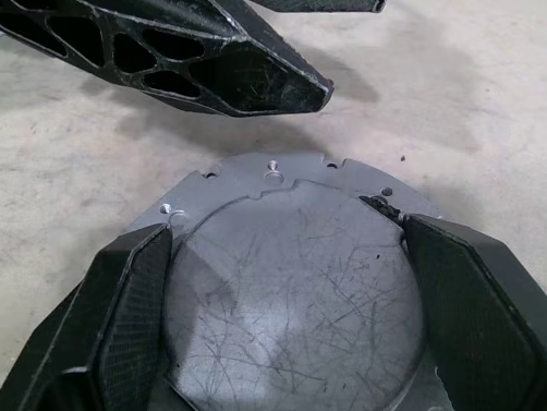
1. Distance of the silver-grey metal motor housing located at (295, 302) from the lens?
Estimated at 0.093 m.
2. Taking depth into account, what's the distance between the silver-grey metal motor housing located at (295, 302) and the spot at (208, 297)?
Just about 0.019 m.
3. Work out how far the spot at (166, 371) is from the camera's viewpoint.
0.084 m.
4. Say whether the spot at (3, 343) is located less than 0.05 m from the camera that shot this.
no
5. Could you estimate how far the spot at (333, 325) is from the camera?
Roughly 0.090 m from the viewpoint.
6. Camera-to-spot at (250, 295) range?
Approximately 0.093 m.
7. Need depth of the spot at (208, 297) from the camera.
The depth is 0.093 m.
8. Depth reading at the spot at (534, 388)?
The spot at (534, 388) sits about 0.060 m away.
